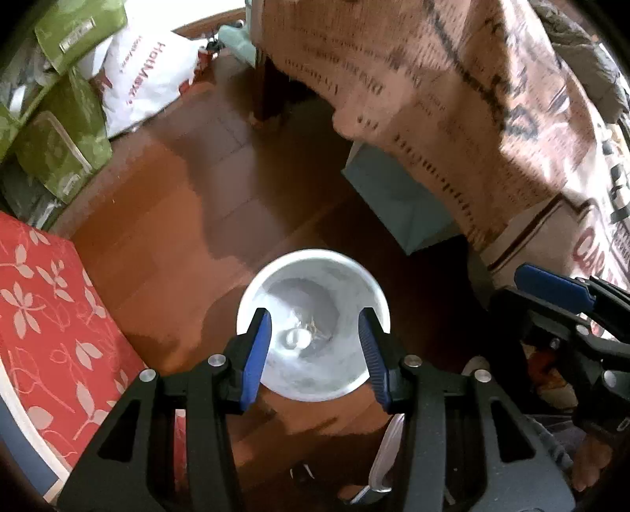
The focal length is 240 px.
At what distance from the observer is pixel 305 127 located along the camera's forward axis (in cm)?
52.9

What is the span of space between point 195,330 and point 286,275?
0.766 feet

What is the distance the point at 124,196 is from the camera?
406 mm

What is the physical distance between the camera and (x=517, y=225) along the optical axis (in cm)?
16.3

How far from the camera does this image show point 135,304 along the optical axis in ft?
1.238

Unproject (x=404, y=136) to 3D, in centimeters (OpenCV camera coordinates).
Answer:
(7.7, -10.2, 18.2)

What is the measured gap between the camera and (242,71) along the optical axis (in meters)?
0.532

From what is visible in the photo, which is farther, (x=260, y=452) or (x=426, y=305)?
(x=426, y=305)

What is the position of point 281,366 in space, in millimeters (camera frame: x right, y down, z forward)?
(-53, 176, 346)

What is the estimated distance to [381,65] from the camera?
0.430 ft

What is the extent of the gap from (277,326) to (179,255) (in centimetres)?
23.3

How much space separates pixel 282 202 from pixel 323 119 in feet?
0.859

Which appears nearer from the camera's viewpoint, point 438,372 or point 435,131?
point 438,372

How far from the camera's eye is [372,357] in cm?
8.8

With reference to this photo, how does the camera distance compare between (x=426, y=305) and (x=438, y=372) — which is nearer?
(x=438, y=372)

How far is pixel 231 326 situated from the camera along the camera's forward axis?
1.361 feet

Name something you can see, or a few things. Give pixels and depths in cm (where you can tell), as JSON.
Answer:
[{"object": "red floral cushion", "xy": [43, 315]}, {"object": "teal box", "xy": [398, 205], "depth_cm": 45.4}, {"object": "white bin", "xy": [347, 276], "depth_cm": 31.7}, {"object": "printed cloth", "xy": [453, 99], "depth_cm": 14.0}, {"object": "crumpled clear wrapper", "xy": [319, 333]}, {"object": "white tape roll", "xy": [296, 339], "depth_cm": 41.7}]

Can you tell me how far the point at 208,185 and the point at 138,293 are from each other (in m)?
0.266
